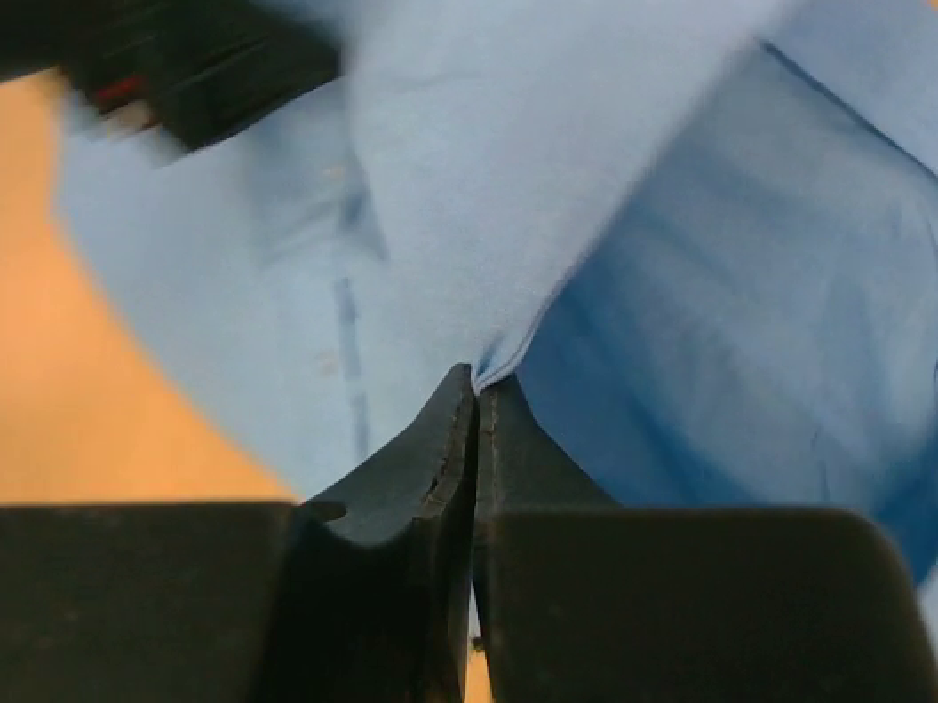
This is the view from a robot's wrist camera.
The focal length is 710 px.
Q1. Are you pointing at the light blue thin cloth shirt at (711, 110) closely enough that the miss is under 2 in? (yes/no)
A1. No

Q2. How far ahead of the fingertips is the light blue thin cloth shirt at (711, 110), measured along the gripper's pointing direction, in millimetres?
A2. About 138 mm

